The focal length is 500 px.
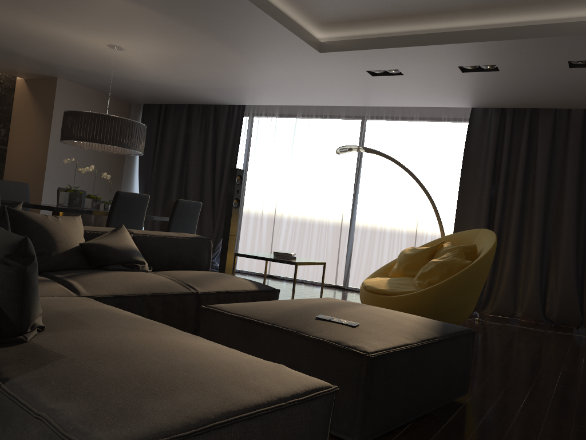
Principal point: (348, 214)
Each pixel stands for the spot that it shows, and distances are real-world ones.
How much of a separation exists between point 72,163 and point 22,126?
2.85 ft

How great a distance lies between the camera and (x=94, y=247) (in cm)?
296

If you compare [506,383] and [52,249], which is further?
[506,383]

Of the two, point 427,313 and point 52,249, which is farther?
point 427,313

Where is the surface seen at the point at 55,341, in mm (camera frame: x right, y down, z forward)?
(-864, 374, 1487)

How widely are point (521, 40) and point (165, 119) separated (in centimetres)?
612

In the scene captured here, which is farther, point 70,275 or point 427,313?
point 427,313

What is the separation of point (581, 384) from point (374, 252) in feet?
12.8

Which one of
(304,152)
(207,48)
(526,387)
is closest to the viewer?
(526,387)

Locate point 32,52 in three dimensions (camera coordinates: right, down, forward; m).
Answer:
(-3.72, -1.91, 5.93)

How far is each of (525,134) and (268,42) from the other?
3.21 meters

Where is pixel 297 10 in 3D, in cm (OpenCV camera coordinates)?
(-44, -177, 438)

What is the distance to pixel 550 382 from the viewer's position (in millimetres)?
3308

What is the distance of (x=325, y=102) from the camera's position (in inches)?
264

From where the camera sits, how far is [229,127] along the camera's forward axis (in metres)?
7.86

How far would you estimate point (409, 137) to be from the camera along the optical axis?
689 cm

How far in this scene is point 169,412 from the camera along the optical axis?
3.67 feet

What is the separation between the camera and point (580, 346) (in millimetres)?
4725

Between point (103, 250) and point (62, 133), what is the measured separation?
2699 millimetres

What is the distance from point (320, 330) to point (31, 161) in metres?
6.67

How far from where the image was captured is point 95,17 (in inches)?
179

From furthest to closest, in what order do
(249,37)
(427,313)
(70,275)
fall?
(249,37)
(427,313)
(70,275)

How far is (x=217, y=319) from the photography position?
2.47 metres
